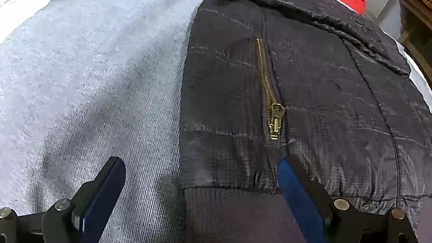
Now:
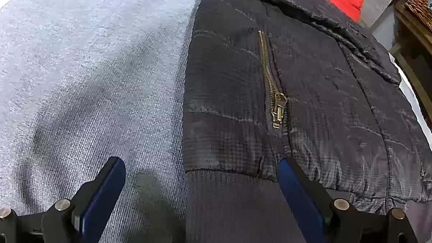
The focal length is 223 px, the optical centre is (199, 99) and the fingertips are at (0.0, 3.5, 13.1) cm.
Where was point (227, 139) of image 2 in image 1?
[221, 156]
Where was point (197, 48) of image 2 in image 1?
[192, 66]
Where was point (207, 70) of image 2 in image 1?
[202, 87]
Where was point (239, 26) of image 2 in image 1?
[235, 37]
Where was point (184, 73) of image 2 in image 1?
[180, 91]
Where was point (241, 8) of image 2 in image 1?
[237, 17]
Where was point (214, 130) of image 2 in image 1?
[209, 147]
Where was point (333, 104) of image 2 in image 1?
[335, 107]
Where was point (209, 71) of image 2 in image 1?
[203, 88]
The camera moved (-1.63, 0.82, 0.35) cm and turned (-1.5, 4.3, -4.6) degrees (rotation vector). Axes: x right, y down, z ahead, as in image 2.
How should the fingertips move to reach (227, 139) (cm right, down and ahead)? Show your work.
Same point in image 1: (221, 156)
Lens distortion: small
Without the rotation = (221, 156) rotated by (1.5, -4.3, 4.6) degrees = (200, 151)
Disparity in x = 200 - 227 = -27 px
Pixels from centre = 200 - 199 = 1 px
Depth = (focal length * move right - pixels from centre * move ahead) / disparity = (223 * (-1.63) - 1 * 0.35) / (-27) = (-363.49 - 0.35) / (-27) = -363.84 / (-27) = 13.5 cm
Right of the camera = (x - centre x) * depth / focal length = (227 - 199) * 13.5 / 223 = 1.7 cm
Down from the camera = (y - centre y) * depth / focal length = (139 - 99) * 13.5 / 223 = 2.4 cm
Offset = (right, down, depth) - fingertips = (1.7, 2.4, 13.5) - (0.0, 3.5, 13.1) = (1.7, -1.1, 0.4) cm
Is that point where the fingertips would close? maybe
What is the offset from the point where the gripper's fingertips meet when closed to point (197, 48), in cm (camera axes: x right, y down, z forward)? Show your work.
Same point in image 1: (192, 66)
Lens distortion: small
Without the rotation = (192, 66) rotated by (1.5, -4.3, 4.6) degrees = (178, 59)
Disparity in x = 178 - 197 = -19 px
Pixels from centre = 178 - 199 = -21 px
Depth = (focal length * move right - pixels from centre * move ahead) / disparity = (223 * (-1.63) - (-21) * 0.35) / (-19) = (-363.49 - (-7.35)) / (-19) = -356.14 / (-19) = 18.7 cm
Right of the camera = (x - centre x) * depth / focal length = (197 - 199) * 18.7 / 223 = -0.2 cm
Down from the camera = (y - centre y) * depth / focal length = (48 - 99) * 18.7 / 223 = -4.3 cm
Offset = (right, down, depth) - fingertips = (-0.2, -4.3, 18.7) - (0.0, 3.5, 13.1) = (-0.2, -7.8, 5.6) cm
Is that point where the fingertips would close? no
